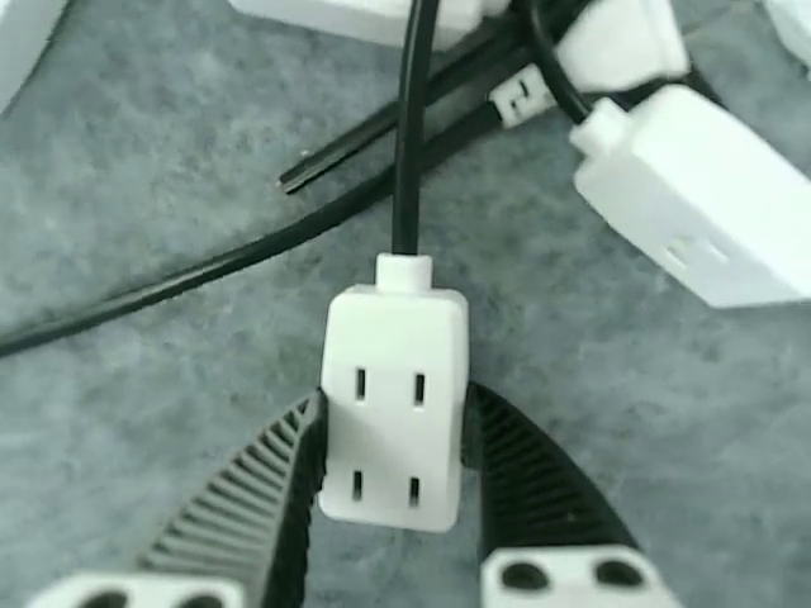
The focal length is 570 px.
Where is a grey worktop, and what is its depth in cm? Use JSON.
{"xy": [151, 417], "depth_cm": 13.5}
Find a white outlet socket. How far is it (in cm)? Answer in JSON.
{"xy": [389, 424], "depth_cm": 11.5}
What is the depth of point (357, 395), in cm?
11.5
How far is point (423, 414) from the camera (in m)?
0.115
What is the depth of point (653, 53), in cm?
10.7
